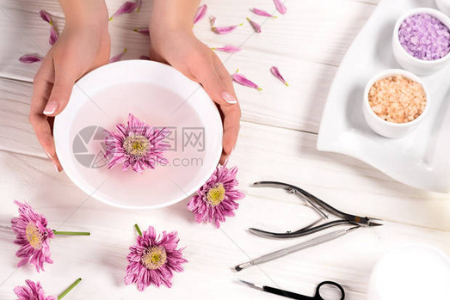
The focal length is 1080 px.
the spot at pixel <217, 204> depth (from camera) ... 0.962 metres
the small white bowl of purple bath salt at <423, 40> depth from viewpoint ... 1.012 metres
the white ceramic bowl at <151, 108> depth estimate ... 0.981 metres
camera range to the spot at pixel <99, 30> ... 1.011 metres
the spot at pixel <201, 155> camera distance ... 0.949 metres
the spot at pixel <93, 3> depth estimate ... 1.016 metres
